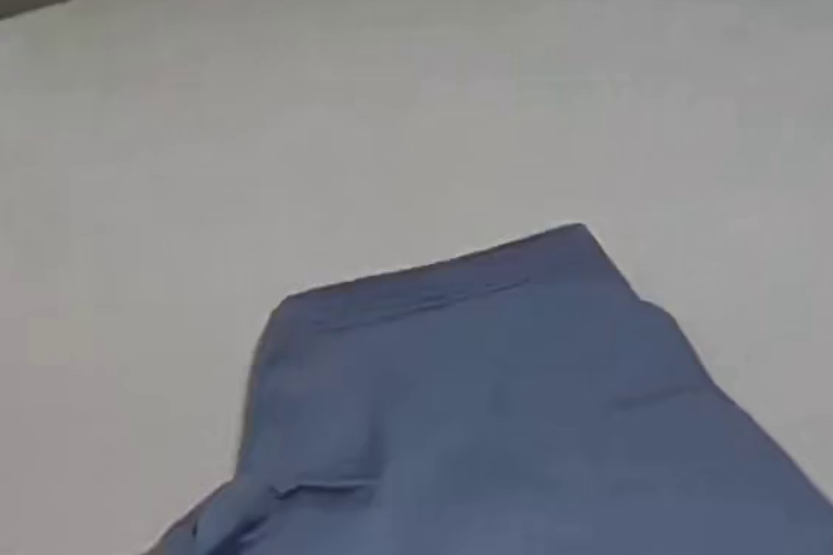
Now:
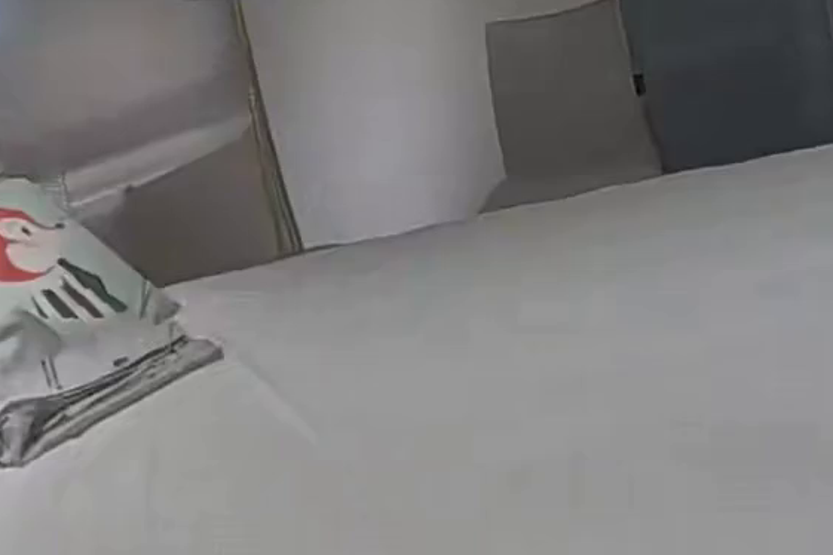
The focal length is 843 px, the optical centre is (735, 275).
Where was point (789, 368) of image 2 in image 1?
[623, 180]
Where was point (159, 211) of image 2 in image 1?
out of view
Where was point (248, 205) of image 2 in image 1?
out of view
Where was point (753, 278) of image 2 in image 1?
[605, 38]
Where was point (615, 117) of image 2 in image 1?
out of view
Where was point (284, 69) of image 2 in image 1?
out of view
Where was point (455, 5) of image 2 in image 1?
out of view
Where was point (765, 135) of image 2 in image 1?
out of view
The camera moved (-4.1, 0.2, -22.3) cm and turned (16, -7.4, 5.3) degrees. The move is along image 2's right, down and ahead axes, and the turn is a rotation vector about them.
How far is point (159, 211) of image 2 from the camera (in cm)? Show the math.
Same point in image 1: out of view, so can't triangulate
Depth ≈ 201.7 cm
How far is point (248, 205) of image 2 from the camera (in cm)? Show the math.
Same point in image 1: out of view, so can't triangulate
Depth ≈ 253.3 cm
